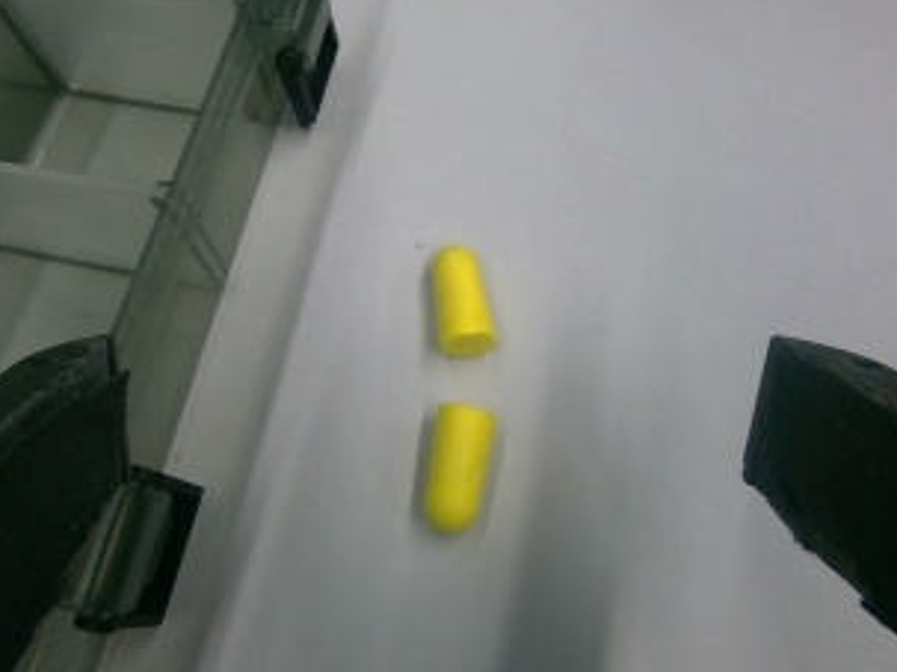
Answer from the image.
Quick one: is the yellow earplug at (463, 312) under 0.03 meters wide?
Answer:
Yep
